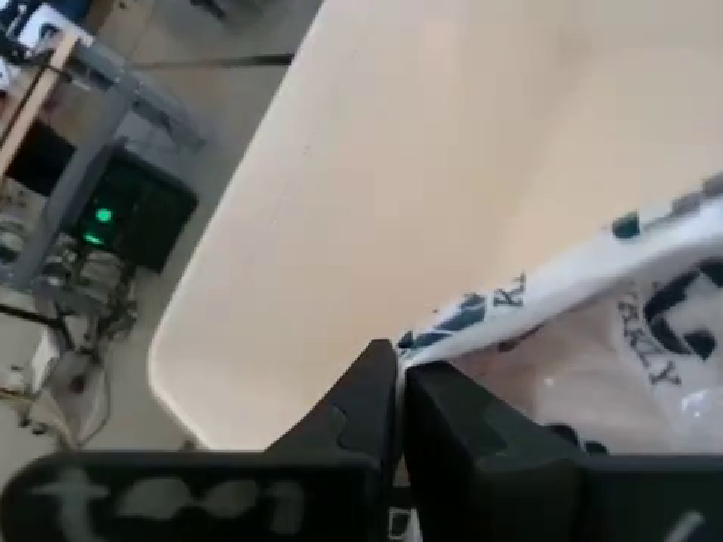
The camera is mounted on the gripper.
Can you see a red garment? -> nope
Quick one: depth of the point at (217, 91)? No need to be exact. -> 2.8 m
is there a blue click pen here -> nope
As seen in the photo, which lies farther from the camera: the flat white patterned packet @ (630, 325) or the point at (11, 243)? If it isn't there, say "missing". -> the point at (11, 243)
